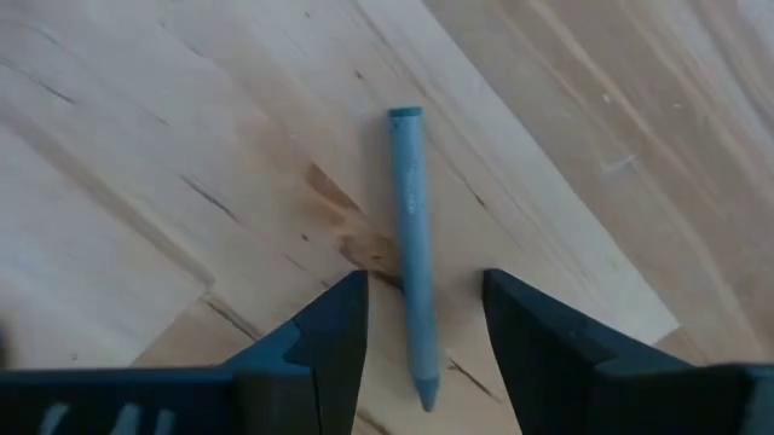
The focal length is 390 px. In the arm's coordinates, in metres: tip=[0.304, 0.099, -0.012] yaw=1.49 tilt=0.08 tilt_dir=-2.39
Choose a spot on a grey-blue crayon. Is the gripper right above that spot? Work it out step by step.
Grey-blue crayon: at (411, 247)
Going straight down, the gripper lands at: (432, 284)
Gap right in the image ≈ -0.006 m
Gap up in the image ≈ 0.014 m
Image right, in the arm's axes = (cos(yaw), sin(yaw)) = (cos(1.49), sin(1.49)) = (0.081, 0.997)
Image up, in the arm's axes = (-sin(yaw), cos(yaw)) = (-0.997, 0.081)
Move = gap right × image right + gap up × image up = -0.006 × (0.081, 0.997) + 0.014 × (-0.997, 0.081) = (-0.014, -0.005) m
Goal = tip + move = (0.304, 0.099) + (-0.014, -0.005) = (0.290, 0.094) m
Distance to move = √((-0.014)² + (-0.005)²) = 0.015 m
Lined up (within 0.02 m)? 0.015 < 0.02, so yes
